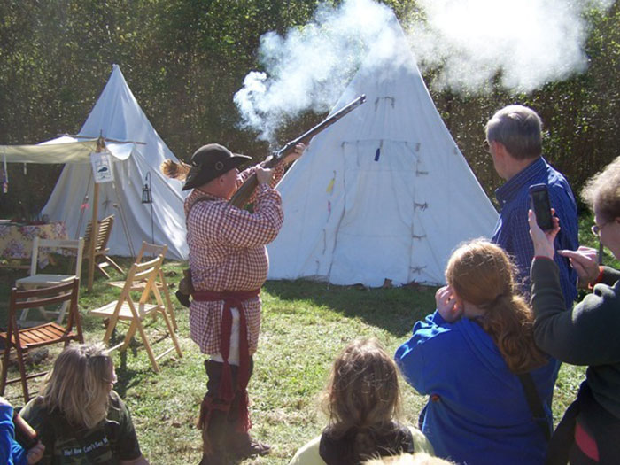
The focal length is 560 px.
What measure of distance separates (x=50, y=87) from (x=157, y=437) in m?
15.7

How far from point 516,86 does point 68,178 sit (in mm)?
9345

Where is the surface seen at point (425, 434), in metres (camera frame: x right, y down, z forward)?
(0.44, 0.77, 2.12)

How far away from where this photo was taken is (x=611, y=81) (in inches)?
494

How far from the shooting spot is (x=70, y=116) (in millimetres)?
16438

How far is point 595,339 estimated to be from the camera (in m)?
1.52

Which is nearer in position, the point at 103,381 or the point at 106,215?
the point at 103,381

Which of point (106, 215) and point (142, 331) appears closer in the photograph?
point (142, 331)

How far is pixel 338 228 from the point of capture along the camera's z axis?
832cm

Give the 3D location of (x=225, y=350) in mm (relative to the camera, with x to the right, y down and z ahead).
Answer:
(-470, 655, 3092)

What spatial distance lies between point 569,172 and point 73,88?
14.2 m

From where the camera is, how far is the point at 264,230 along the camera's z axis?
9.70 ft

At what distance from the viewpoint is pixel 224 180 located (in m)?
3.12

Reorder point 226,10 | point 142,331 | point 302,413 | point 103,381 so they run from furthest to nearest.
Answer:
point 226,10 → point 142,331 → point 302,413 → point 103,381

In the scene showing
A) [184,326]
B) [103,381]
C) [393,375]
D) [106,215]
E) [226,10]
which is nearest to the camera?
[393,375]

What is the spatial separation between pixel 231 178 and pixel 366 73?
601 cm

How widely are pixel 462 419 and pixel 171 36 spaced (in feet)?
54.9

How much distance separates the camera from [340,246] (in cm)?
824

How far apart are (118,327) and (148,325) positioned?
1.03ft

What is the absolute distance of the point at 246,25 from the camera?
16.4 meters

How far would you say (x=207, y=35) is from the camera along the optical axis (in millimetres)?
16281

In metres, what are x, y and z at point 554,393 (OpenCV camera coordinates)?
(1.87, 1.23, 4.24)

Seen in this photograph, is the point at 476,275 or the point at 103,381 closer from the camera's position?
the point at 476,275
